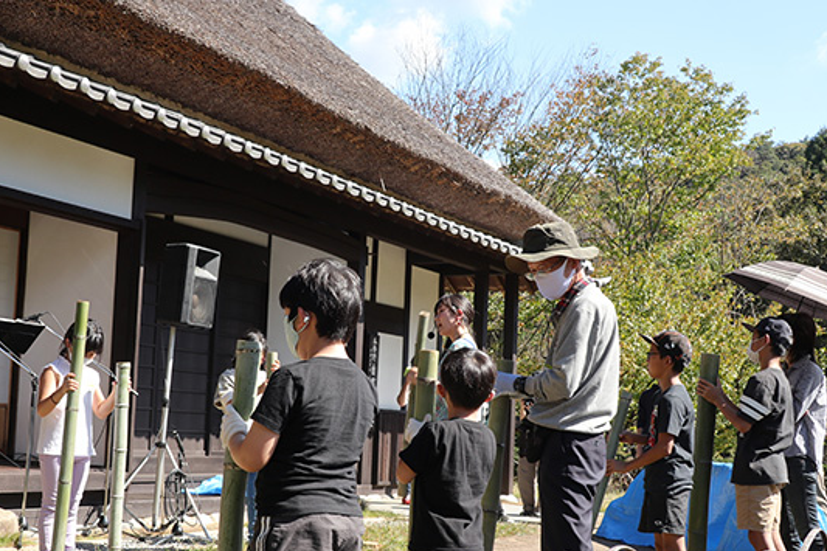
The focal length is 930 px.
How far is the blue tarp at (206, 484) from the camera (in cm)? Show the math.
Edges: (189, 490), (222, 490)
Real span ≈ 33.5 cm
Span in the image = 222 - 189 = 33 px
Distance = focal length · real span / span in the image = 930 · 33.5 / 33 = 944.1 cm
